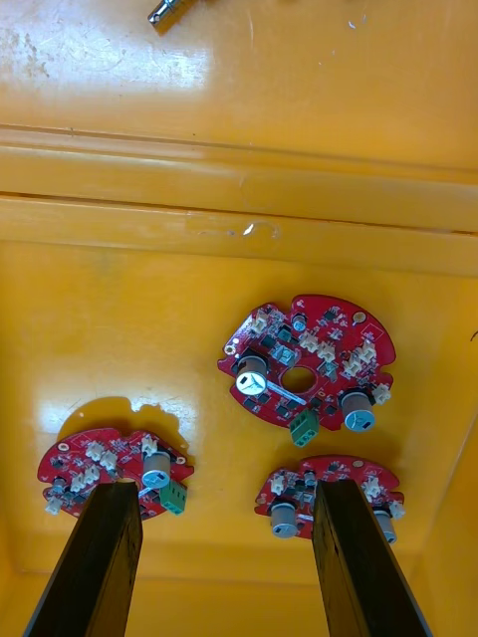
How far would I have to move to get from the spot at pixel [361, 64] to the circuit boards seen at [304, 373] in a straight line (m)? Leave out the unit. 0.153
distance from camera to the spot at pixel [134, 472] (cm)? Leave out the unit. 24.1
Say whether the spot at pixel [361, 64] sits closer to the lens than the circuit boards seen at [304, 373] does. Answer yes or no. yes
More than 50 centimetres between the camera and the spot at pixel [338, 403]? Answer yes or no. no
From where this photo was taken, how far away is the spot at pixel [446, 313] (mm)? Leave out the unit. 212
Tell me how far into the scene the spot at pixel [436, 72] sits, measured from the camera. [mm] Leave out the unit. 169
